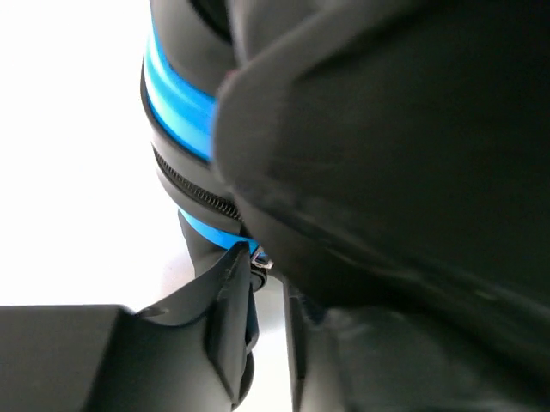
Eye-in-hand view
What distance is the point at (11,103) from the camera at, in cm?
around 29.7 cm
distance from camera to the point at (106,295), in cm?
around 21.6 cm
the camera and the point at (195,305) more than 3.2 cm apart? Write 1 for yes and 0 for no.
1
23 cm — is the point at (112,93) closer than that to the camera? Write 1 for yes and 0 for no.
0
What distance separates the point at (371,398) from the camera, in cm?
around 2.9 cm
